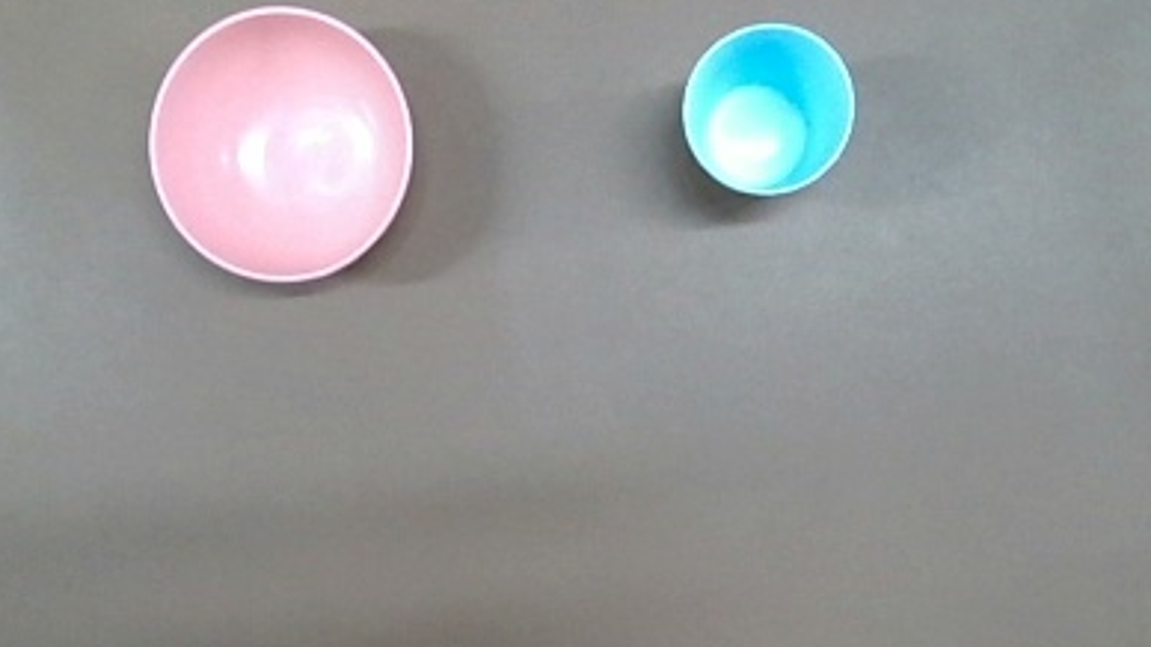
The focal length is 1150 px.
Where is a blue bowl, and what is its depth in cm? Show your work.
Location: (769, 105)
Opposite edges: (683, 109), (852, 109)
Size in the image = 852 - 683 = 169 px
Actual size ≈ 8.2 cm
Depth = focal length × actual size / size in the image = 1150 × 8.2 / 169 = 55.8 cm
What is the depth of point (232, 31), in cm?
57.9
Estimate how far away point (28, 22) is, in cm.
63.0
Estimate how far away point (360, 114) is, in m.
0.604
